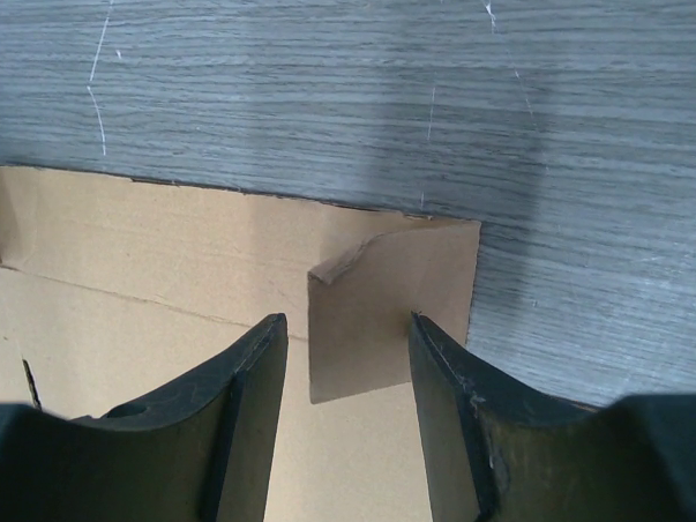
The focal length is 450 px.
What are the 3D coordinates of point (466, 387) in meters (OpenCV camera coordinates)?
(0.022, 0.024, 0.085)

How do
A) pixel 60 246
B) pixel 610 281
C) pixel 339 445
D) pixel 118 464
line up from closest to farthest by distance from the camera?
1. pixel 118 464
2. pixel 610 281
3. pixel 339 445
4. pixel 60 246

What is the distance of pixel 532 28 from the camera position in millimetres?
125

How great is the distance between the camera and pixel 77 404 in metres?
0.271

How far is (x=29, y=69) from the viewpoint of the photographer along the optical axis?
7.98 inches

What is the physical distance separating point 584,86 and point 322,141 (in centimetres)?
8.2

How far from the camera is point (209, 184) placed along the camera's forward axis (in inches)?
7.25

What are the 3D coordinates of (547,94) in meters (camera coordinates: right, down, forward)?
(0.057, -0.048, 0.129)

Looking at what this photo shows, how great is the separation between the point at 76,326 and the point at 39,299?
1.12 inches

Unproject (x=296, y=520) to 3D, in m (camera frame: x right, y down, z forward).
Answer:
(-0.026, 0.132, 0.228)

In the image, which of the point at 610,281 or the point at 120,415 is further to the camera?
the point at 610,281

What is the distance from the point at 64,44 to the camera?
0.191m

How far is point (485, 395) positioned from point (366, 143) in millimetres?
99

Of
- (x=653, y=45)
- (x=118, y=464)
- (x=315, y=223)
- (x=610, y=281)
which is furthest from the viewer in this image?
(x=315, y=223)

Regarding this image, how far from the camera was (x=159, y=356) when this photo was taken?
0.228m

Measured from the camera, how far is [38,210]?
0.229 m

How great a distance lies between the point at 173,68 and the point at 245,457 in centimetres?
14.8

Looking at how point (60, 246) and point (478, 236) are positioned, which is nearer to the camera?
point (478, 236)

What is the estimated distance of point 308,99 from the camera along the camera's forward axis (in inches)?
6.17

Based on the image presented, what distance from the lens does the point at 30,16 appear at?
0.193 meters

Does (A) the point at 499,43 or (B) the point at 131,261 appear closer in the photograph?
(A) the point at 499,43

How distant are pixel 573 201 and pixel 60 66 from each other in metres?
0.211

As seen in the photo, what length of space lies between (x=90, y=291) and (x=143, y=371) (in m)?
0.049
